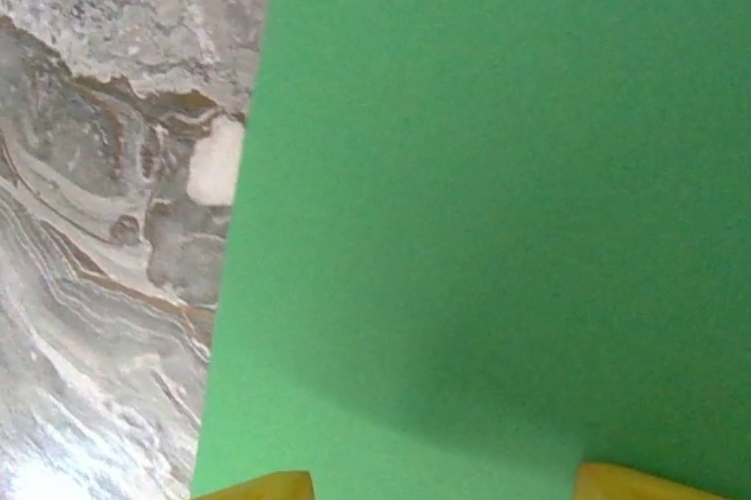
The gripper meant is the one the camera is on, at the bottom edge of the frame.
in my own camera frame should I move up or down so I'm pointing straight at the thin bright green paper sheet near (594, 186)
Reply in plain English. In the camera picture, the jaws need to travel toward the thin bright green paper sheet by going up.
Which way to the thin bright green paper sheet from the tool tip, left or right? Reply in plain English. With respect to the fingers, the thin bright green paper sheet is located on the right.
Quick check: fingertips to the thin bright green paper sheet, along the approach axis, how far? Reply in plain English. Along the gripper's pointing direction, the thin bright green paper sheet lies ahead of the fingertips by 0.9 cm.
